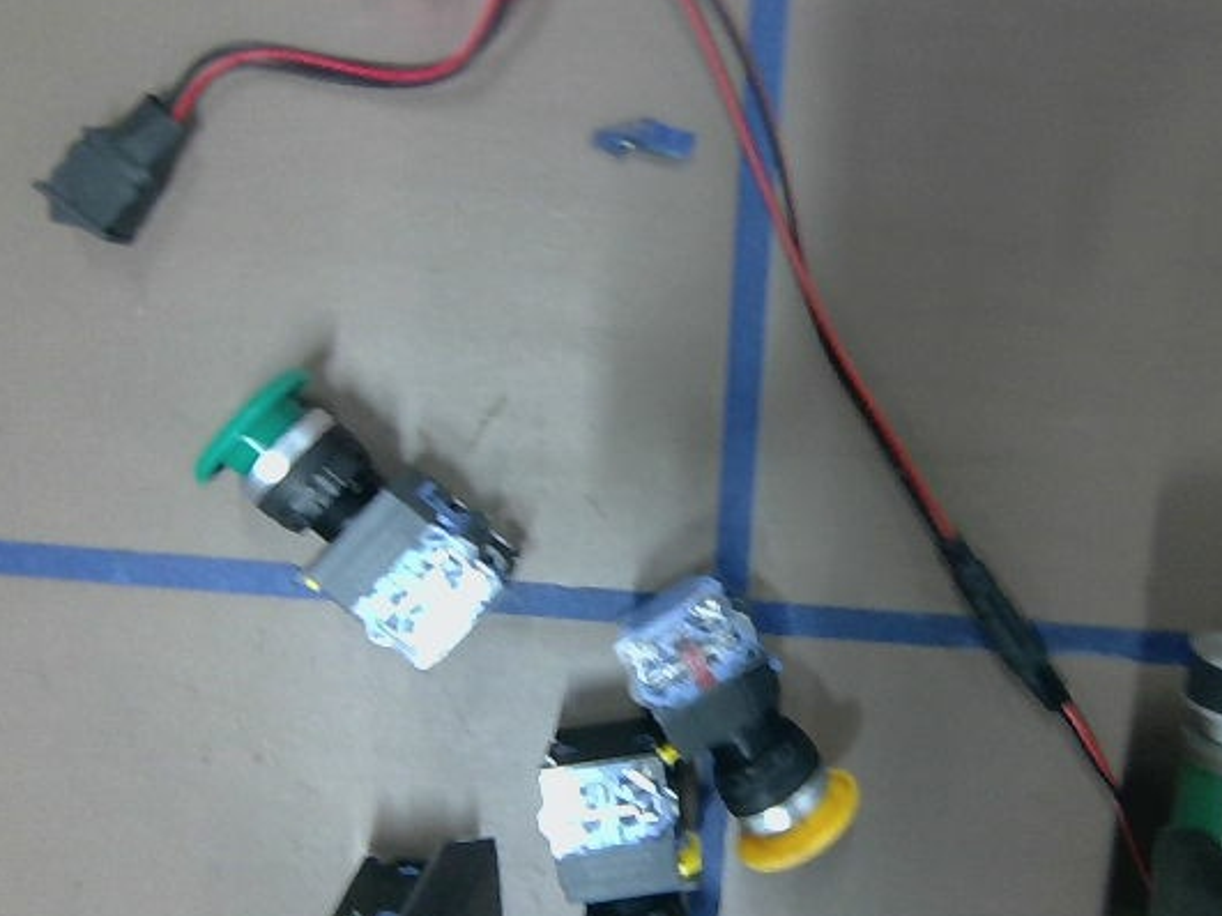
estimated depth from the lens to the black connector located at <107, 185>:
26.5 cm
